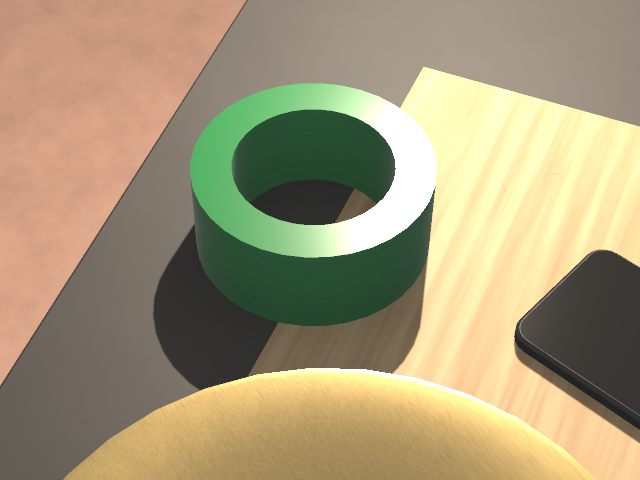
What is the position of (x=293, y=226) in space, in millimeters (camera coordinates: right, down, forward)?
(-12, -6, 582)

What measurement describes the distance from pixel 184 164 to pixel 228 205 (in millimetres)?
94

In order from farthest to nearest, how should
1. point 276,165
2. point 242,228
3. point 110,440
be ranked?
point 276,165
point 242,228
point 110,440

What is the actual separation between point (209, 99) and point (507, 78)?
164 millimetres

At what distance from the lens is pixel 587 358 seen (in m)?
0.584

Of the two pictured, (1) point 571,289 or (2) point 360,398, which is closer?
(2) point 360,398

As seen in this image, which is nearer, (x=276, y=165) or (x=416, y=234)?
(x=416, y=234)

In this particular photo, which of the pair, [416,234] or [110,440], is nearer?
[110,440]

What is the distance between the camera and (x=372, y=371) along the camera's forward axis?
569mm

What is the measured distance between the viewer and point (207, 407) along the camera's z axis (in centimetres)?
55.7

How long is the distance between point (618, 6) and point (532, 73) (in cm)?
8.2

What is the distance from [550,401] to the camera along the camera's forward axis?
1.899ft

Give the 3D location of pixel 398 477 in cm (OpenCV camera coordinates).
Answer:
(3.2, 9.8, 54.4)

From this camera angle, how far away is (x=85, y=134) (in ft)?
5.544

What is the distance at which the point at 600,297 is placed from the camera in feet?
1.995

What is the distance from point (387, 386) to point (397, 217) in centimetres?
7.6

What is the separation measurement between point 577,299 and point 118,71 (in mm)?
1255

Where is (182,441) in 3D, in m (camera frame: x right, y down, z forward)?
(-0.057, 0.084, 0.548)

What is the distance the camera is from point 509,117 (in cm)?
70.1

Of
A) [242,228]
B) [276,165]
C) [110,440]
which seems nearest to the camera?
[110,440]

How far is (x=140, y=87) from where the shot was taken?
175.1cm

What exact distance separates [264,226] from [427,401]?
105 millimetres

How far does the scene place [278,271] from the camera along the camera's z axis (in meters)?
0.580
